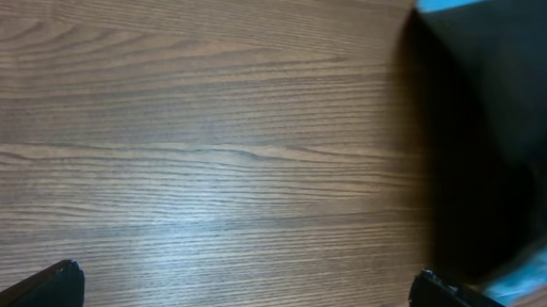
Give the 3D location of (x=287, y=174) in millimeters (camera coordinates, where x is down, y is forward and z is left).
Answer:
(21, 350, -13)

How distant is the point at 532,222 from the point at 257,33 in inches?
15.08

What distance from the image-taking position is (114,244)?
0.267 meters

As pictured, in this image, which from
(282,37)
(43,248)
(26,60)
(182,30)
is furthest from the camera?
(282,37)

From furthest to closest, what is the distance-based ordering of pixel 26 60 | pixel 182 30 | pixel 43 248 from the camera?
1. pixel 182 30
2. pixel 26 60
3. pixel 43 248

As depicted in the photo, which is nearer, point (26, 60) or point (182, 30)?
point (26, 60)

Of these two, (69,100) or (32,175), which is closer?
(32,175)

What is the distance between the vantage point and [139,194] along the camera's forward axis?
28.8cm

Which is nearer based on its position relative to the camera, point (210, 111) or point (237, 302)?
point (237, 302)

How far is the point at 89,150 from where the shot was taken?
28.3 centimetres

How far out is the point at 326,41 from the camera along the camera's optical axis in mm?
437

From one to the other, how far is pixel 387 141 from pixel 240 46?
0.203 m

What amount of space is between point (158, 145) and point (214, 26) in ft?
0.511

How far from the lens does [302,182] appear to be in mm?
354

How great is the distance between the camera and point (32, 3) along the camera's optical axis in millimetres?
307

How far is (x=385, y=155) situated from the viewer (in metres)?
0.410

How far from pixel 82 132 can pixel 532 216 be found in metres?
0.488

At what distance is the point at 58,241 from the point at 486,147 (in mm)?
512

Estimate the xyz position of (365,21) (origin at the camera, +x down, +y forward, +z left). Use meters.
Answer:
(-0.178, 0.478, -0.123)

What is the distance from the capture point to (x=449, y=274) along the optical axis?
1.267 ft

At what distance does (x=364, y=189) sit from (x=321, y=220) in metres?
0.066

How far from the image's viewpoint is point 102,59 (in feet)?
1.037

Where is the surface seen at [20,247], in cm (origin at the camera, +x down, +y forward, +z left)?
(7.0, 24.1, 18.7)
